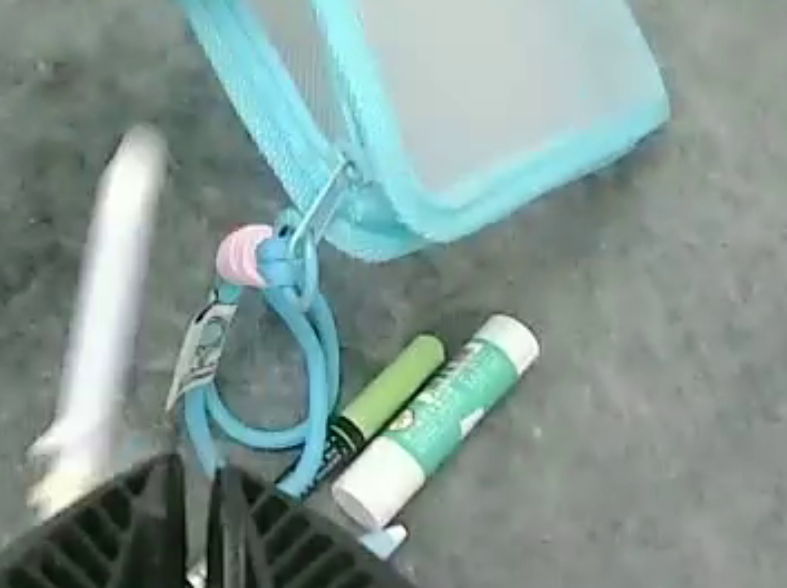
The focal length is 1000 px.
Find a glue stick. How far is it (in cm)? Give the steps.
Location: (435, 419)
Endpoints: (413, 399), (461, 443)
Size in pixels = √((461 − 413)² + (443 − 399)²) = 65 px
True size ≈ 2.0 cm
Distance from the camera = focal length × true size ÷ size in pixels = 1000 × 2.0 ÷ 65 = 30.8 cm
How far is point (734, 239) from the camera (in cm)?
36.4
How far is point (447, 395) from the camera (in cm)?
31.3
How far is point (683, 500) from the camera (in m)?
0.335
